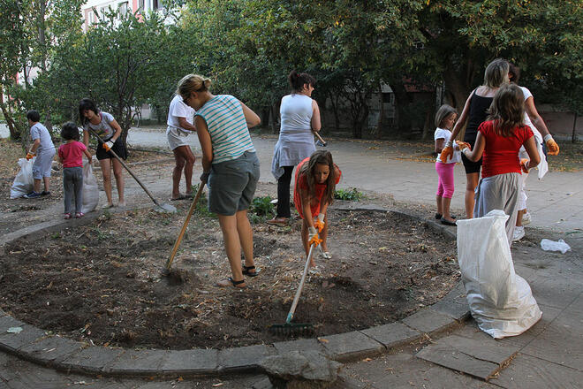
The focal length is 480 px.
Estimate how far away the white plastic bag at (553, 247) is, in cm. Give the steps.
Endpoints: (540, 243), (570, 247)
Actual span ~ 30.6 cm
Span in pixels = sqrt((570 - 540)**2 + (247 - 243)**2) = 30 px
Distance = focal length * actual span / span in pixels = 480 * 30.6 / 30 = 489.6 cm
